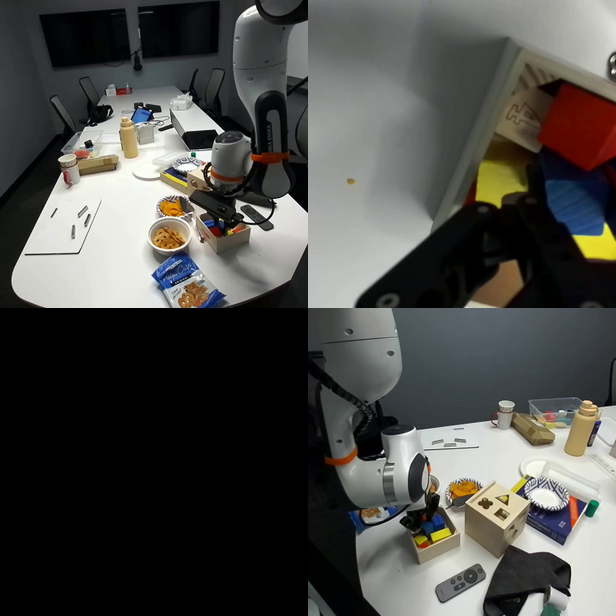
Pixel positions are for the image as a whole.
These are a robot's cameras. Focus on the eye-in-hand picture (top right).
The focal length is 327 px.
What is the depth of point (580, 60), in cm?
18.9
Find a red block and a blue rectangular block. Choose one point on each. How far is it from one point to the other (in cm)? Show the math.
Red block: pixel (586, 126), depth ≈ 14.3 cm
Blue rectangular block: pixel (576, 206), depth ≈ 14.9 cm
Offset across the image ≈ 3.6 cm
Depth offset = 14.9 − 14.3 = 0.6 cm
Straight-line distance = √(offset across the image² + depth offset²) = √(3.6² + 0.6²) = 3.6 cm
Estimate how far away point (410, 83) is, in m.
0.186
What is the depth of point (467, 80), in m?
0.189
